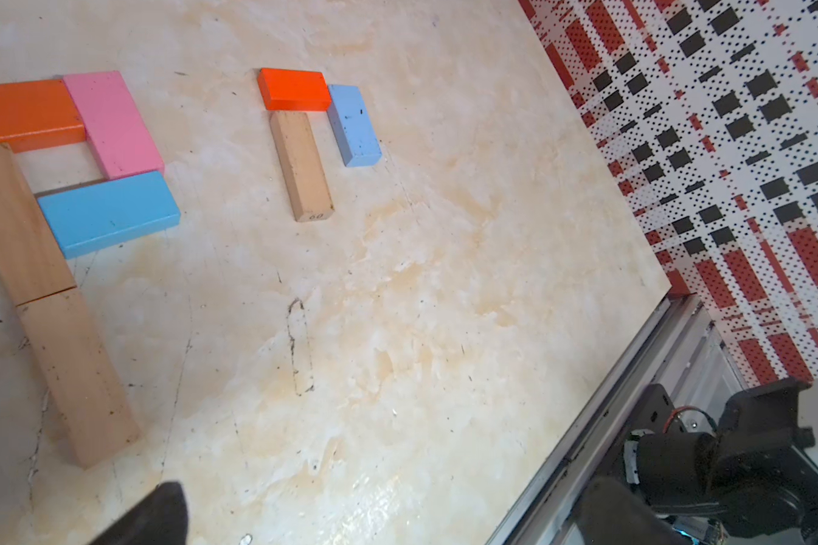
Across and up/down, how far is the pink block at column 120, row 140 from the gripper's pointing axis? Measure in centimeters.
14.6 to the left, then 4.6 up

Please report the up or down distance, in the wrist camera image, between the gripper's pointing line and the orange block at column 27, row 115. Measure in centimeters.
6.1 up

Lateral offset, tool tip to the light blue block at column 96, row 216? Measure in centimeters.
14.8 to the left

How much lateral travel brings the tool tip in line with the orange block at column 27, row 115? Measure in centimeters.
18.1 to the left

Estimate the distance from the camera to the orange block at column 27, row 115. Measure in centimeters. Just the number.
20.7

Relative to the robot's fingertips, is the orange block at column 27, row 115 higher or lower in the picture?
Higher.

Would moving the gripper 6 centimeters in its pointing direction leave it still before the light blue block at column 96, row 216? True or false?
True.

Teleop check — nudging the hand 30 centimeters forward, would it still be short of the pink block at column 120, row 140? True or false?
False.

